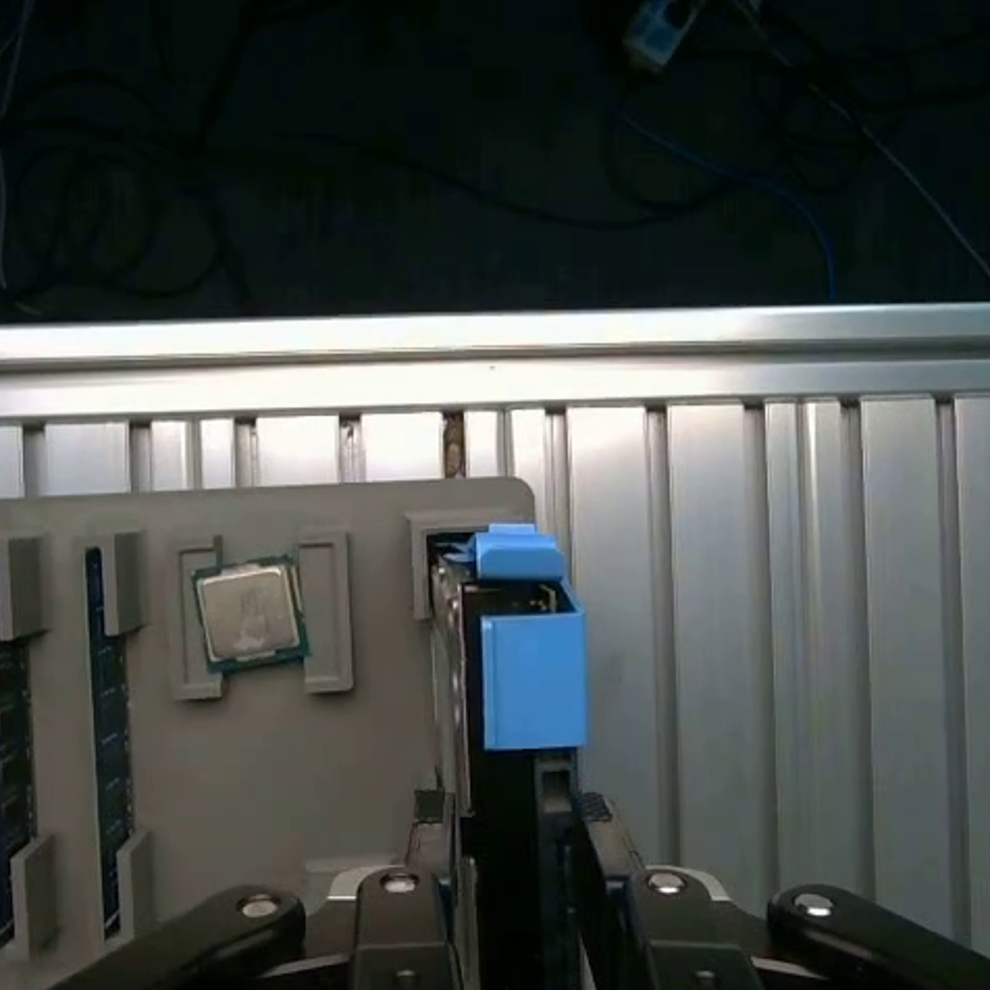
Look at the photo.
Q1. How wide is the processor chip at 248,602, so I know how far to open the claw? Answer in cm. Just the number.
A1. 3.5

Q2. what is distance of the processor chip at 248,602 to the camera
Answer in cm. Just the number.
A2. 29.5

